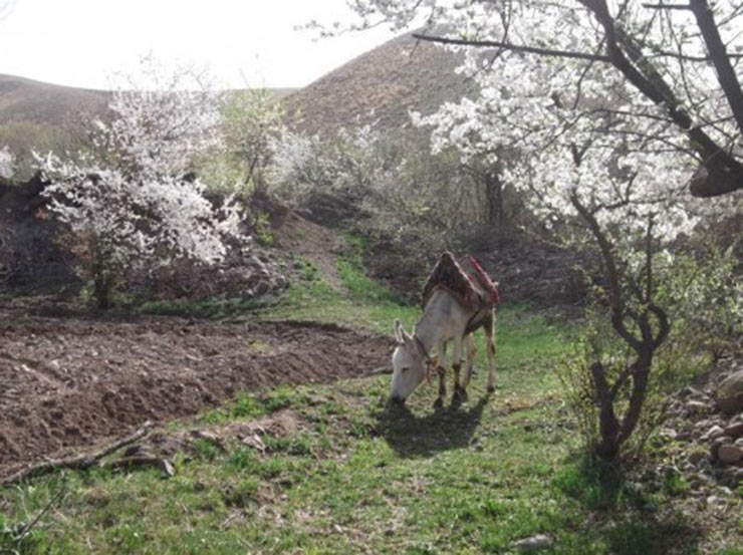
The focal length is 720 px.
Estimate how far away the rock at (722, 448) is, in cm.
655.1
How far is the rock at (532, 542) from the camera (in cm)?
549.2
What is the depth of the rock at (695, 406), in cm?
783.2
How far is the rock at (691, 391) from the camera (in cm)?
844.5
